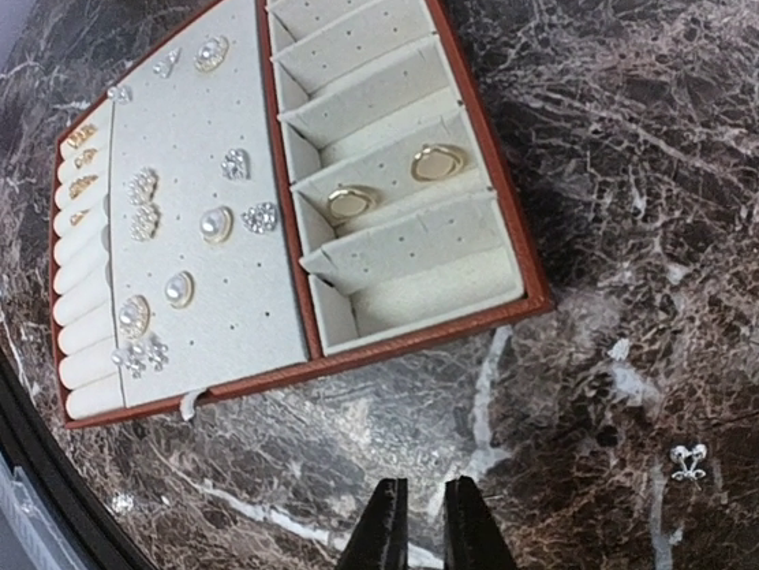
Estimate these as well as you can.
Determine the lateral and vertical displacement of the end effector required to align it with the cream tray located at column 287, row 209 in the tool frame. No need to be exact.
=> 0.04 m to the left, 0.04 m up
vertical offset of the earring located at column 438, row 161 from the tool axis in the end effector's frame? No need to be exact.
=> 0.06 m up
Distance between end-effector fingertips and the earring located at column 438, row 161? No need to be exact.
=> 0.08 m
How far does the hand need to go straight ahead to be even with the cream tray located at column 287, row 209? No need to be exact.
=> 0.06 m
